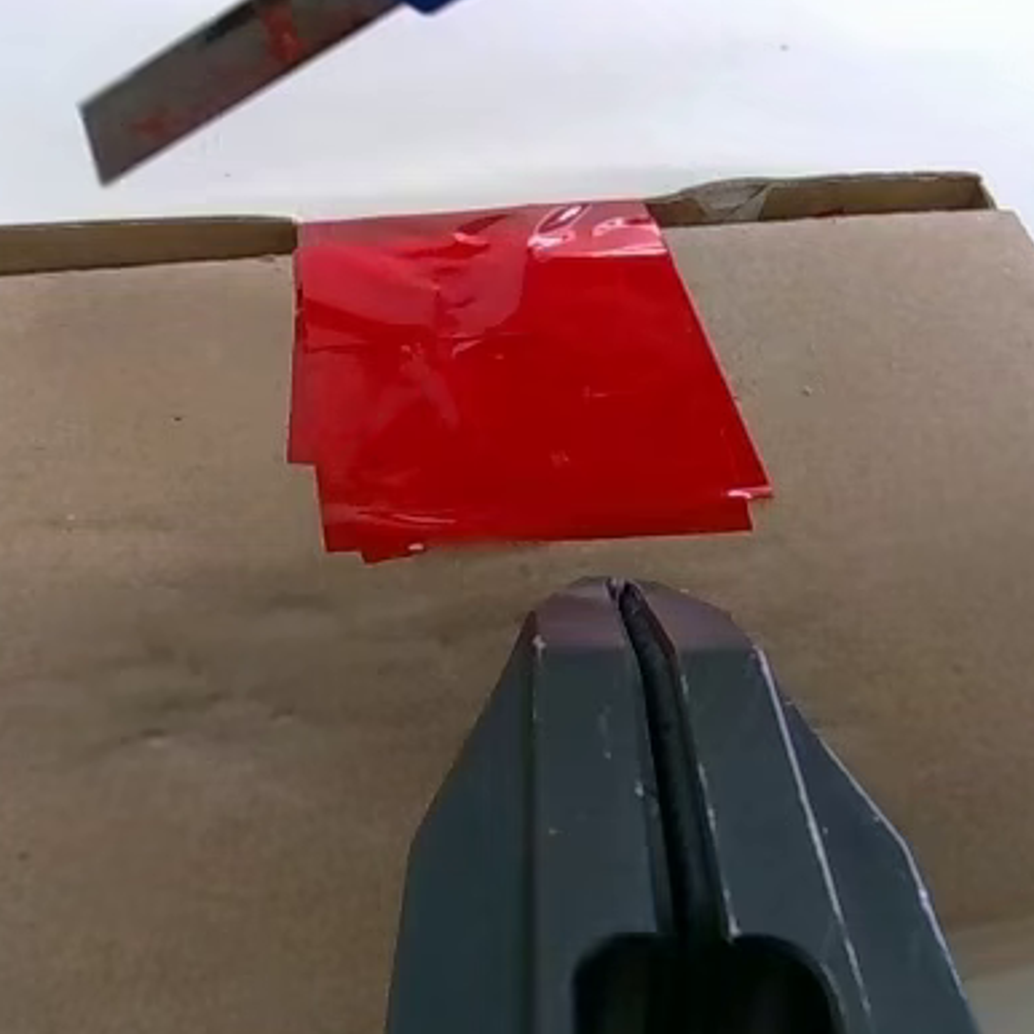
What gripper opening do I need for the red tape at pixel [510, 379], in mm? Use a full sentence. To fit around the red tape at pixel [510, 379], the fingers should spread 49 millimeters.
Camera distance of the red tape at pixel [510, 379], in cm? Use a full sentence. From the lens, the red tape at pixel [510, 379] is about 12.2 centimeters away.
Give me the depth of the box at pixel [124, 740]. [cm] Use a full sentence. The box at pixel [124, 740] appears at a camera distance of 9.6 centimeters.
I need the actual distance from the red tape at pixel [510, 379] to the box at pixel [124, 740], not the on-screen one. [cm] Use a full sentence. The actual distance between the red tape at pixel [510, 379] and the box at pixel [124, 740] is close to 5.7 centimeters.
